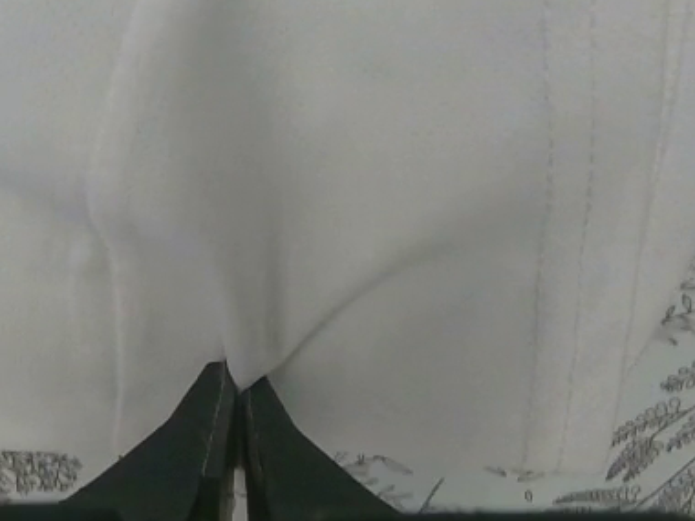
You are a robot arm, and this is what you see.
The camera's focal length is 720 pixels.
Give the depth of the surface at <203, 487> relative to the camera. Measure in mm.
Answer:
81mm
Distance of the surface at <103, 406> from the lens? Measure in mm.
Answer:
153mm
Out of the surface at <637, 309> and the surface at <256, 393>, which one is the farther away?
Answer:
The surface at <637, 309>
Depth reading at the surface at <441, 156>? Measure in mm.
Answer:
131mm
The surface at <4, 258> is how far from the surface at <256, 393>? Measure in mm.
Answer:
60mm
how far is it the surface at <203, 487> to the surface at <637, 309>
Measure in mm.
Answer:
97mm
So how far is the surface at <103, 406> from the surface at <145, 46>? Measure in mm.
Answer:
79mm
